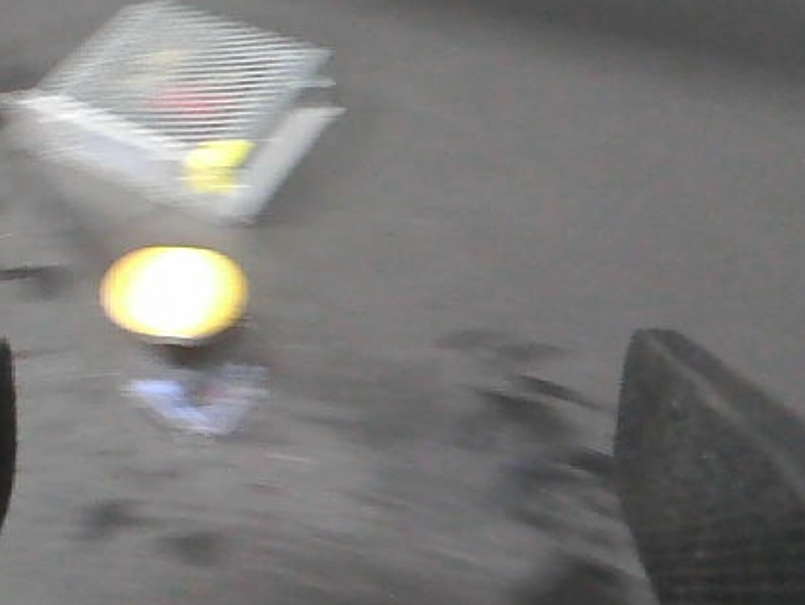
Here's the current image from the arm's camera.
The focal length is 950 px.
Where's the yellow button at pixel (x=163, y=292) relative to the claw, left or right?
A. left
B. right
A
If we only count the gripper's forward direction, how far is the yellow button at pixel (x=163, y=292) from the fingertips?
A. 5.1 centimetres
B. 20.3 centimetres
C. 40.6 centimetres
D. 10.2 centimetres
B
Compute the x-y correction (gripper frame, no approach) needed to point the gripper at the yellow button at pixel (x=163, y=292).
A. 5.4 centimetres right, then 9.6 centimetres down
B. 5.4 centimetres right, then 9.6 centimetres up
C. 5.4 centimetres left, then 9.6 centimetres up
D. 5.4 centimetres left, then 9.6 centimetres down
D
